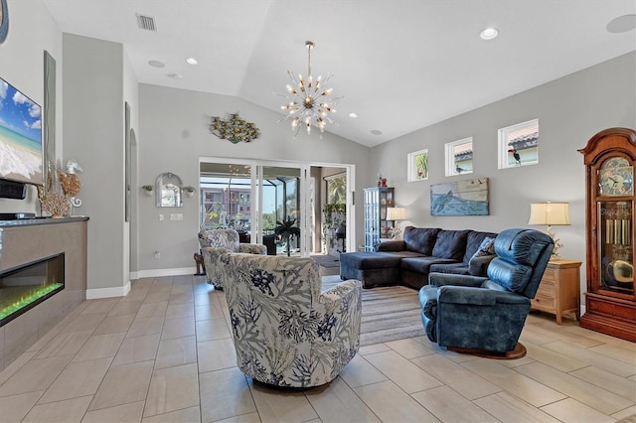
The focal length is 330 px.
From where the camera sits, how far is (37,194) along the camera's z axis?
3770mm

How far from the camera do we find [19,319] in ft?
9.30

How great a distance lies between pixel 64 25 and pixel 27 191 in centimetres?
241

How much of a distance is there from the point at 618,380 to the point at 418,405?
1.55m

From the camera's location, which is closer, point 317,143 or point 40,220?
point 40,220

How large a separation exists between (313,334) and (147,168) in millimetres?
5466

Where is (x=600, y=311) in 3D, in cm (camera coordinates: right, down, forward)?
(287, 101, 335)

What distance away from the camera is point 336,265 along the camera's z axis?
7.49 metres

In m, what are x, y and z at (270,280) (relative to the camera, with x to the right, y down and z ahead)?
(-0.28, 0.41, 1.99)

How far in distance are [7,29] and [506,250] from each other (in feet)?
16.5

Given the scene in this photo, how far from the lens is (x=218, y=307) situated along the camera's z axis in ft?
13.8

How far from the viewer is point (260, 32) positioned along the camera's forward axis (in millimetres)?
4578

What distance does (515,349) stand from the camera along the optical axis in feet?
9.26

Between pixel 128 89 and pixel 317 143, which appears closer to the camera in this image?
pixel 128 89

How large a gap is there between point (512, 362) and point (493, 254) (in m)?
1.54

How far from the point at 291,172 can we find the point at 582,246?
17.9 feet

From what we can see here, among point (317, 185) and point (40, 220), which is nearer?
point (40, 220)

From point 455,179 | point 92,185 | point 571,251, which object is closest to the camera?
point 571,251

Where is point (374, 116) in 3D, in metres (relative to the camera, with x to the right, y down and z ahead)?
(1.09, -1.85, 6.43)

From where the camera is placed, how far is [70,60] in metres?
4.55

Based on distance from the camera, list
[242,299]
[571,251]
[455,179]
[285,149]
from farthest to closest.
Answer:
1. [285,149]
2. [455,179]
3. [571,251]
4. [242,299]

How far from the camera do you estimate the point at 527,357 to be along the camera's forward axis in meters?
2.73

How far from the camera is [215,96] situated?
22.2 feet
